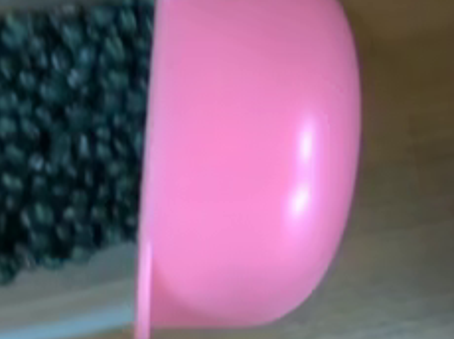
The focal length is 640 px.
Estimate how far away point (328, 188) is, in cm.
9.2
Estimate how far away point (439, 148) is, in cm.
29.7
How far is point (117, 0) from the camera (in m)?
0.228
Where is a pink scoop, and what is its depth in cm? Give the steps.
Location: (253, 129)
Opposite edges: (147, 142), (356, 158)
Size in pixels = sqrt((356 - 147)**2 + (158 - 142)**2) = 210 px
True size ~ 3.1 cm
Depth = focal length * true size / size in pixels = 640 * 3.1 / 210 = 9.4 cm
